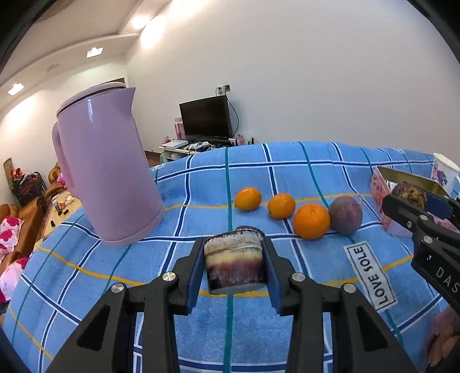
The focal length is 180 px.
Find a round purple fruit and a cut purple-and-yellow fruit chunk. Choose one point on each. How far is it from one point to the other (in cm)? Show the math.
Round purple fruit: at (345, 214), depth ≈ 18.0 cm
Cut purple-and-yellow fruit chunk: at (234, 264), depth ≈ 8.9 cm
Offset across the image ≈ 13.6 cm
Depth offset = 18.0 − 8.9 = 9.1 cm
Total distance = √(offset across the image² + depth offset²) = √(13.6² + 9.1²) = 16.4 cm
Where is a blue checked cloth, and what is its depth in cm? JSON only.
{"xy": [201, 184], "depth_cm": 31.6}
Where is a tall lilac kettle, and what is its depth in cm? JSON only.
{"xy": [106, 178], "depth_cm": 18.5}
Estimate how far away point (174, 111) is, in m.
2.353
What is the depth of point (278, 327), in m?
0.117
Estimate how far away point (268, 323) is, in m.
0.122
